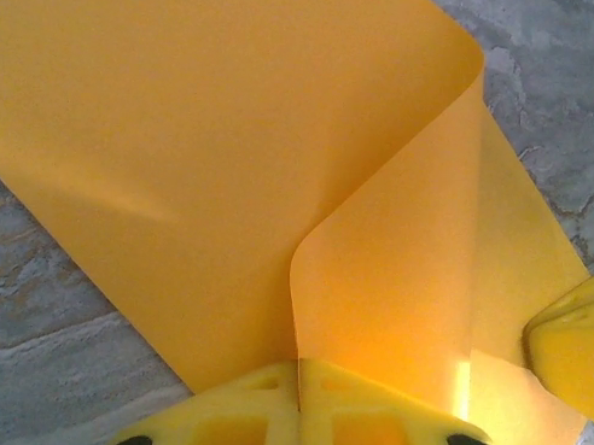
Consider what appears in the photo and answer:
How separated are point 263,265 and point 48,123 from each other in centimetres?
4.7

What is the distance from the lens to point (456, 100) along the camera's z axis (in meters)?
0.118

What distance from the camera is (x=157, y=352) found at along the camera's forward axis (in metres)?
0.087

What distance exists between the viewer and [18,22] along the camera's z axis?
78mm

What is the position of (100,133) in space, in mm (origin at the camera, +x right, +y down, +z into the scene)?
(-35, -16, 83)

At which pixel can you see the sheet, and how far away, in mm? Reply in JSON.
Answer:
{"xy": [175, 100], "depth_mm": 89}

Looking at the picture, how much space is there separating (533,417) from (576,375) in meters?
0.020

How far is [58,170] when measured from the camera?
3.15 inches

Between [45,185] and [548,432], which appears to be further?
[548,432]

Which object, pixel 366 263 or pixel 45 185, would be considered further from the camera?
pixel 366 263

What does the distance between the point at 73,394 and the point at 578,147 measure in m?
0.144

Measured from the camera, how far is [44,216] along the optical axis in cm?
8.0

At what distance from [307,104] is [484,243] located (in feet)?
0.188

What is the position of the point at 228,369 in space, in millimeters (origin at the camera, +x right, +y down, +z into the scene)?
(-13, 28, 91)

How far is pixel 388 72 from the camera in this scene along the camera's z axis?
0.110 meters

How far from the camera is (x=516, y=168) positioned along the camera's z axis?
0.126 metres

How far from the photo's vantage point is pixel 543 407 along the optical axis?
12.6 centimetres

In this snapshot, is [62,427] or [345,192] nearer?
[62,427]
